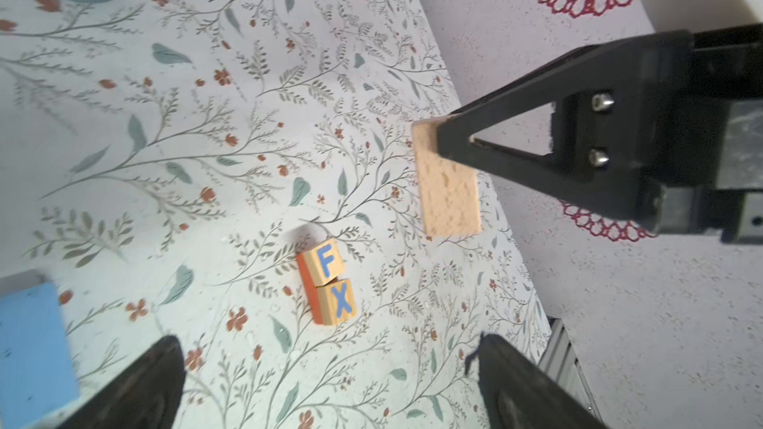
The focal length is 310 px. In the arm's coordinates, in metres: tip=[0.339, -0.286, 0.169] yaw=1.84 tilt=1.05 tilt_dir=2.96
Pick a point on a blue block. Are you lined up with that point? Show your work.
Blue block: pixel (22, 323)
Spot straight below the gripper: (184, 342)
Offset right in the image ≈ -0.085 m
Offset up in the image ≈ 0.011 m
Image right, in the arm's axes = (cos(yaw), sin(yaw)) = (cos(1.84), sin(1.84)) = (-0.266, 0.964)
Image up, in the arm's axes = (-sin(yaw), cos(yaw)) = (-0.964, -0.266)
Move = offset right × image right + offset up × image up = -0.085 × (-0.266, 0.964) + 0.011 × (-0.964, -0.266) = (0.012, -0.085) m
Target = tip + move = (0.339, -0.286) + (0.012, -0.085) = (0.351, -0.371) m
Length of the move = √(0.012² + (-0.085)²) = 0.086 m
Lined up (within 0.02 m)? 0.086 ≥ 0.02, so no
